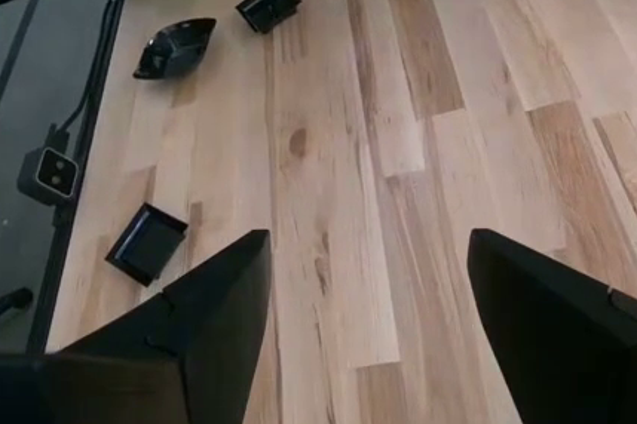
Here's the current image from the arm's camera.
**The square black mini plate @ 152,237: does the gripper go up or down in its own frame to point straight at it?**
down

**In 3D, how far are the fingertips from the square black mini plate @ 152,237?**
37.1 cm

